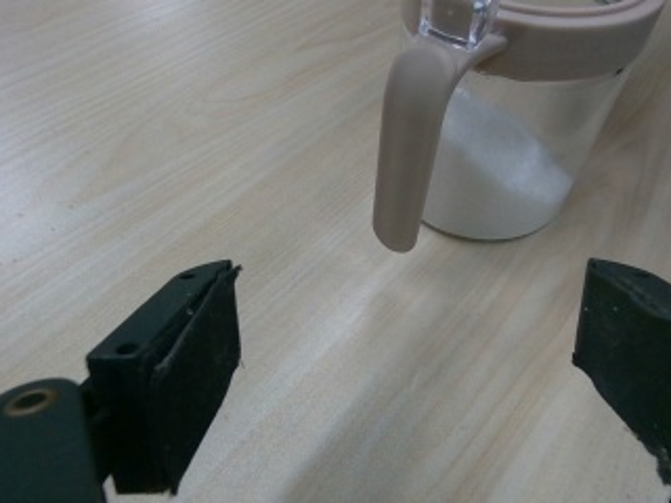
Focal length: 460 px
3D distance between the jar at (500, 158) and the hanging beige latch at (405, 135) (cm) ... 5.1
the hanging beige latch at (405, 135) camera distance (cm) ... 12.3
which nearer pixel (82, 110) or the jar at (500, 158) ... jar at (500, 158)
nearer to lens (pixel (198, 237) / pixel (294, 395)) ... pixel (294, 395)
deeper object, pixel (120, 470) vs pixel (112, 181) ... pixel (112, 181)
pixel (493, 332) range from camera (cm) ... 16.3
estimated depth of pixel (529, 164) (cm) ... 15.8
